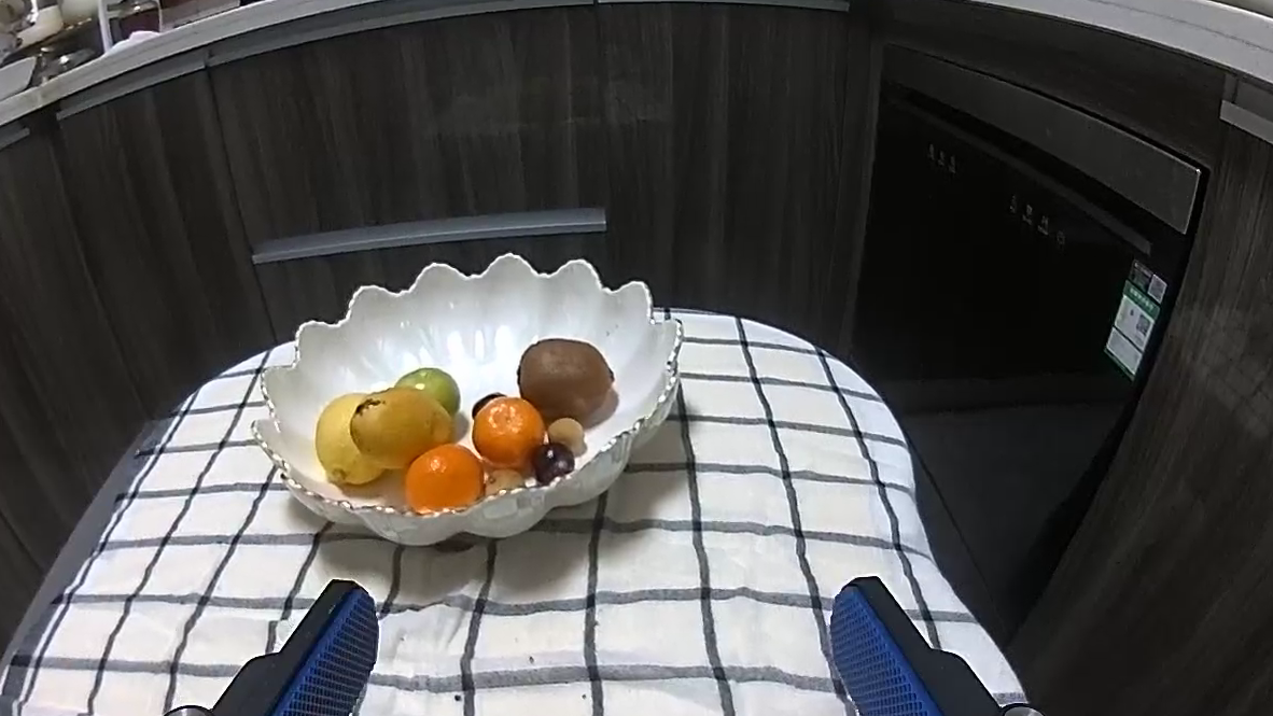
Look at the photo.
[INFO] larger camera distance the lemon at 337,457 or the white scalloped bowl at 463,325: white scalloped bowl
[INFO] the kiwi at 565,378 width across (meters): 0.064
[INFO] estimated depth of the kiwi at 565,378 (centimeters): 43.5
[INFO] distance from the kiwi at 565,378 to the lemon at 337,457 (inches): 6.1
